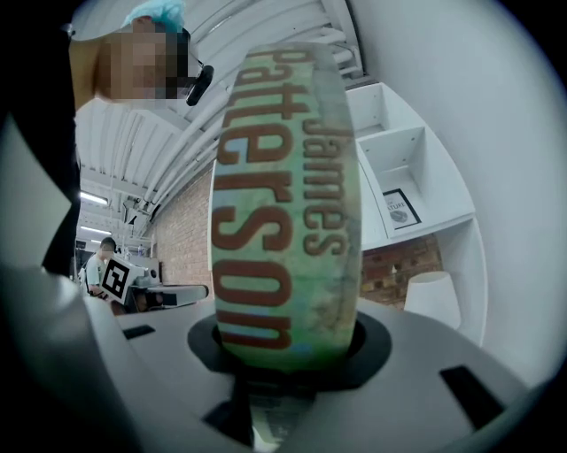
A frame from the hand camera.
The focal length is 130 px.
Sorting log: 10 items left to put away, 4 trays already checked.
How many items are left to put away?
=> 10 items
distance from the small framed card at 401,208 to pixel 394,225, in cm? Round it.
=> Roughly 9 centimeters in a straight line.
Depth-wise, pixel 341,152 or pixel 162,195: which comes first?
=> Pixel 341,152 is nearer.
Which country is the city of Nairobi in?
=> Kenya
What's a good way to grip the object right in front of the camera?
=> Firmly by both covers, keeping it closed
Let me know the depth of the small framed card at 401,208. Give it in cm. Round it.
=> 45 centimeters.
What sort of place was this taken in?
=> It is an indoor room with brickwork and a white ribbed ceiling.
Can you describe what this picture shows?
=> A thick book with James Patterson's name on its spine stands upright close to the camera, with white shelving to the right and people to the left.
